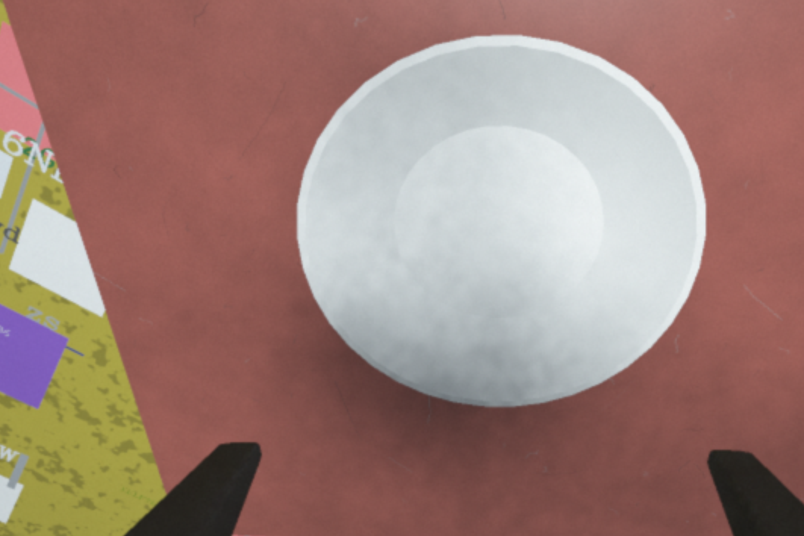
Input: Sideways, where's the point at 615,477 compared to the fingertips? I need it in centimeters. No need to be exact.
Output: right: 7 cm
Input: the point at 84,512 relative to the jaws, all three axes please
I need it in centimeters. No need to be exact.
Output: left: 23 cm, down: 20 cm, forward: 14 cm
Input: How much space is there between your fingertips and the plate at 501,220? I need it in centimeters. No need to be exact.
Output: approx. 14 cm
